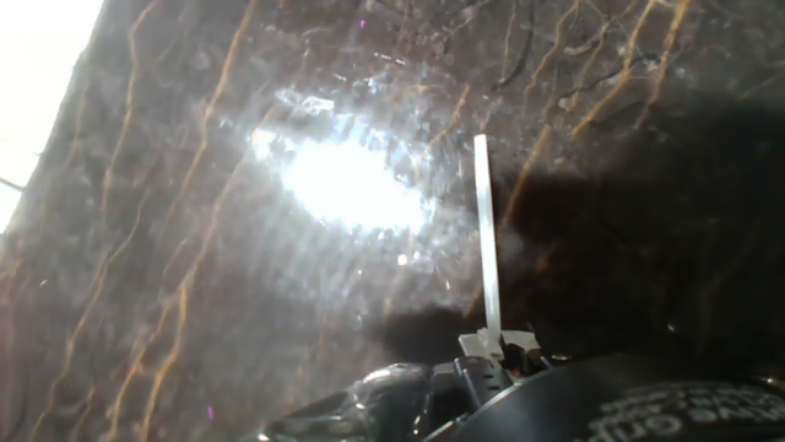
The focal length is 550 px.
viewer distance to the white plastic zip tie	26.0 cm.
